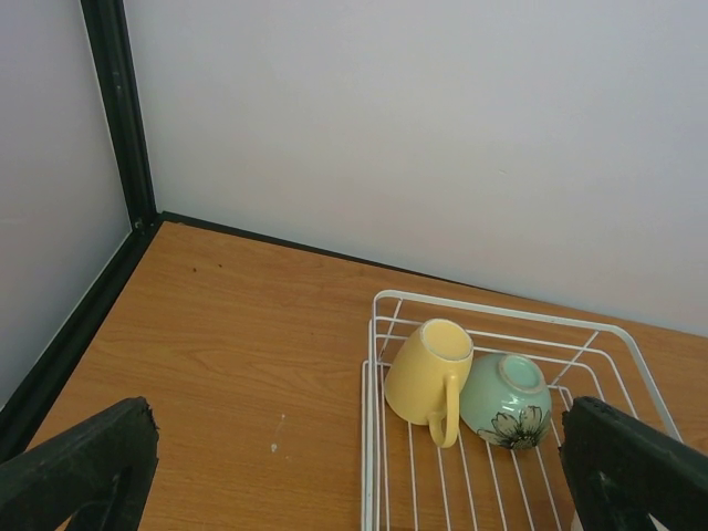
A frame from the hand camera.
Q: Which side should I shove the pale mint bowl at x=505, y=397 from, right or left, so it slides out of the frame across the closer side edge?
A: left
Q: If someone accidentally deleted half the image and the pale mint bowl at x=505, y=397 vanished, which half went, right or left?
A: right
